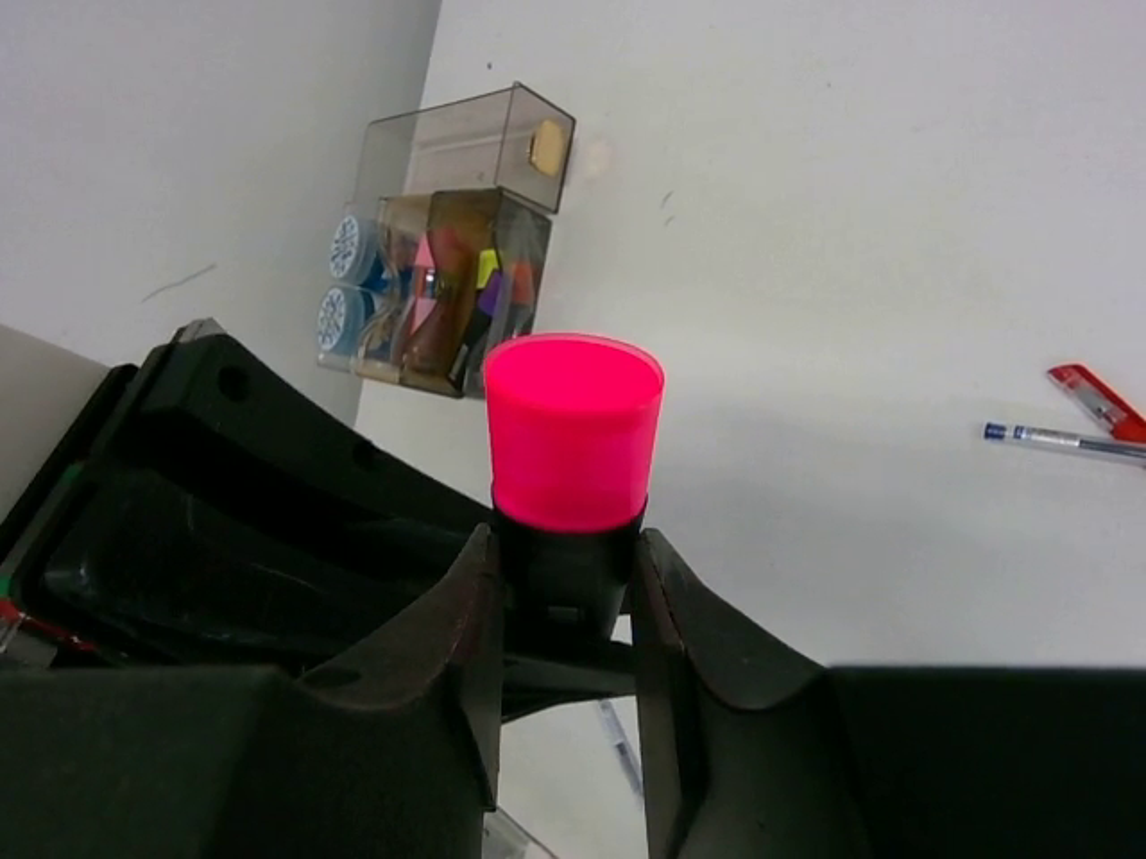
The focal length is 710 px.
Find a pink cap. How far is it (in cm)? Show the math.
Position in the image: (570, 398)
Opposite edges: (491, 433), (654, 433)
Span in the image = 654 - 491 = 163 px
True span: about 2.5 cm
Distance from the camera = focal length * true span / span in the image = 710 * 2.5 / 163 = 10.9 cm
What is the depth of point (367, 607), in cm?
14.4
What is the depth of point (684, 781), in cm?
7.0
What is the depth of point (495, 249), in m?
0.533
